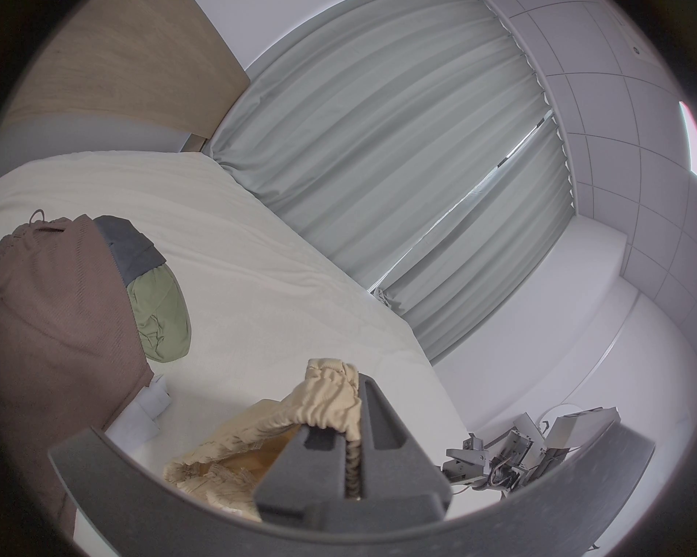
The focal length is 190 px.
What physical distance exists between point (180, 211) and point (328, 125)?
0.878m

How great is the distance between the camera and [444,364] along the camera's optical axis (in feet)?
6.268

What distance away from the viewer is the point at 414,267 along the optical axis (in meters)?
1.405

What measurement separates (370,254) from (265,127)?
1011 millimetres

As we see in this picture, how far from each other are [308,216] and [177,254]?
34.10 inches

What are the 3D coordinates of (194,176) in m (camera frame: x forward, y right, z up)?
(0.548, -0.595, 0.396)

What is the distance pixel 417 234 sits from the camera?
1250 mm

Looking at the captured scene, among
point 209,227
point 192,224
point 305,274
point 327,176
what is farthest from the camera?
point 327,176

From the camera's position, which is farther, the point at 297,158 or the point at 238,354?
the point at 297,158

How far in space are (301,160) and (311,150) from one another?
0.256ft

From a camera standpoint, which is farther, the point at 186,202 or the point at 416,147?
the point at 416,147

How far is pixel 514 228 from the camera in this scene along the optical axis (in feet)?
4.381

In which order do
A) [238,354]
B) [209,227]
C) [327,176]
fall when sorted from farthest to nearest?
[327,176] → [209,227] → [238,354]

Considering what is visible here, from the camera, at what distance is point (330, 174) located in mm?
1010

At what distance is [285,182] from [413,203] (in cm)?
79.5

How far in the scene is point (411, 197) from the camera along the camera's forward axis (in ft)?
3.671

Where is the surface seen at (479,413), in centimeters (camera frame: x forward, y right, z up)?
(146.5, 137.8, -142.0)

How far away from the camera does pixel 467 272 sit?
58.45 inches

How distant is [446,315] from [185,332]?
1.858 meters

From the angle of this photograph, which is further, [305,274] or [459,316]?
[459,316]

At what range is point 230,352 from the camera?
0.910 feet

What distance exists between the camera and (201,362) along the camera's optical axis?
0.224m

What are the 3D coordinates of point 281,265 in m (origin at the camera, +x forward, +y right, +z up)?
(0.647, -0.238, 0.045)
